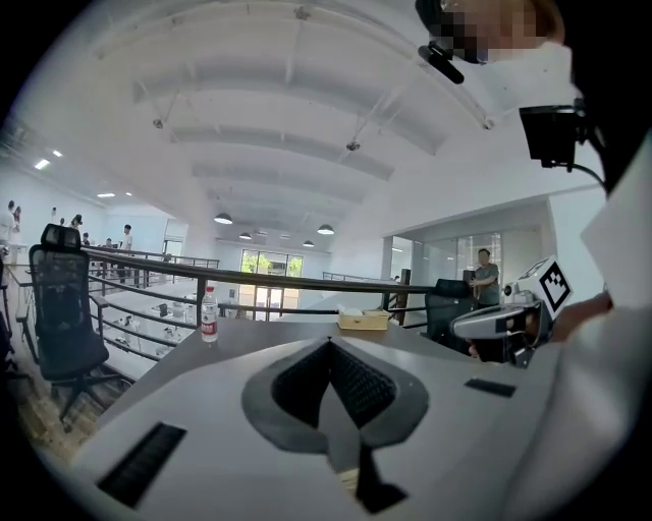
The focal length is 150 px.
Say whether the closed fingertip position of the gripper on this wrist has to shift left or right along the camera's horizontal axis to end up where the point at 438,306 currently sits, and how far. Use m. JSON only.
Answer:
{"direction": "right", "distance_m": 1.044}

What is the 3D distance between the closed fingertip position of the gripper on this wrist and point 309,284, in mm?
936

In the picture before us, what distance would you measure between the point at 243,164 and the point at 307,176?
181.7 cm

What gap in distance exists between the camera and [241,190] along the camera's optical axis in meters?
4.597

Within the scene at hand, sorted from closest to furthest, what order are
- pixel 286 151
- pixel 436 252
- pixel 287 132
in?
1. pixel 287 132
2. pixel 286 151
3. pixel 436 252

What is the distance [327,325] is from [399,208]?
3.417 meters

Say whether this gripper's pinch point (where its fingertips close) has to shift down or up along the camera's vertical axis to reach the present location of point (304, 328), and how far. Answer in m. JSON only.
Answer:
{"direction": "down", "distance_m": 0.337}

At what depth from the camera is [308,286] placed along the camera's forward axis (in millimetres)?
1033

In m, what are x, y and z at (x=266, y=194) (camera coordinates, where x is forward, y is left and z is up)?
(4.899, 2.120, 2.320)

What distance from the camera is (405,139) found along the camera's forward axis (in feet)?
7.380

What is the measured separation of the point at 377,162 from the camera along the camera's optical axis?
3.251 m

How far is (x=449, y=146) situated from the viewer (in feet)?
6.354

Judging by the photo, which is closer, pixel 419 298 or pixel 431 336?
pixel 431 336

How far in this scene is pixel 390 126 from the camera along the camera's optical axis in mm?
1972

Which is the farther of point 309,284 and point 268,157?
point 268,157

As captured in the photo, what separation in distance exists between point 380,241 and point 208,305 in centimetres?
427.0

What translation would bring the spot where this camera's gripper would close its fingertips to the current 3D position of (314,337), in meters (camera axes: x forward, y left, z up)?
(0.627, 0.074, -0.339)

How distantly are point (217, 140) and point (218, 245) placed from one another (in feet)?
13.116

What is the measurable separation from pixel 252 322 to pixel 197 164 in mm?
5083

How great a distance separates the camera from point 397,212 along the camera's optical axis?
11.209 feet

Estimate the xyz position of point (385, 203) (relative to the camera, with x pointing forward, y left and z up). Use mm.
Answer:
(3852, -1580, 1577)

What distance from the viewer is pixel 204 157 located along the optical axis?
116.38 inches

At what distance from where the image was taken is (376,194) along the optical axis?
13.923 ft

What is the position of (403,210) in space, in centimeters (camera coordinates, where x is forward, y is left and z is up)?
(321.6, -176.6, 117.7)

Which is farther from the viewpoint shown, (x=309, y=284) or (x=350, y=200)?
(x=350, y=200)

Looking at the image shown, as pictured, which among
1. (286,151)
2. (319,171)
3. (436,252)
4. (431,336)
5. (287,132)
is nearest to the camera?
(431,336)

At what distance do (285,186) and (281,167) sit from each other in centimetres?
73.7
